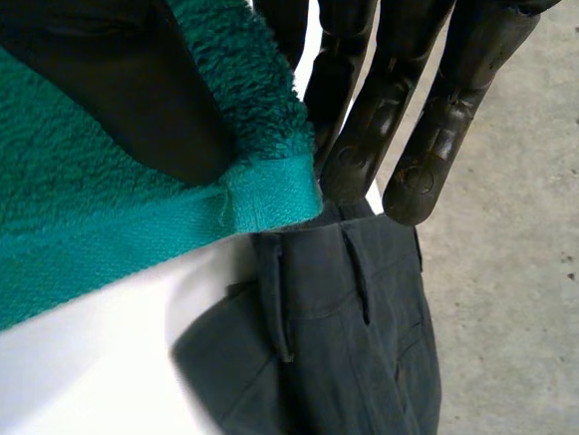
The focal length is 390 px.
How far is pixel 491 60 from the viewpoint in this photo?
10.5cm

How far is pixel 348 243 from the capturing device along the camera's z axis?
0.200 metres

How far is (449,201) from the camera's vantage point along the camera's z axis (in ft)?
1.740

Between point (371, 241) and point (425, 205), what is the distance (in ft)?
0.380

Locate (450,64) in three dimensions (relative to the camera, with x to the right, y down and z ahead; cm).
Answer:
(4.6, -4.4, 11.2)

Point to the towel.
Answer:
[64,217]

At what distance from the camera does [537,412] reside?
0.558 metres

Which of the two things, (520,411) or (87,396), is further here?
(520,411)

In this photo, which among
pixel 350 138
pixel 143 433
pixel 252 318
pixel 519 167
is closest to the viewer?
pixel 350 138

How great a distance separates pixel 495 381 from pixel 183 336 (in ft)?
1.824

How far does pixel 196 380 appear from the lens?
169mm

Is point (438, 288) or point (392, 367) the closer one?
point (392, 367)

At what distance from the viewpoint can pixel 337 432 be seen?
0.162 meters

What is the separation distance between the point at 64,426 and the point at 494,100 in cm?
52.3

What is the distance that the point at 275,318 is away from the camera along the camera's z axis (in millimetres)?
168

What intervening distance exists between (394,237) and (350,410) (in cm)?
13.3

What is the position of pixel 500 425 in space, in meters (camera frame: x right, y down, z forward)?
(0.316, 0.311, 0.586)

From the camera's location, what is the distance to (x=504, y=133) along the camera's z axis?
18.99 inches
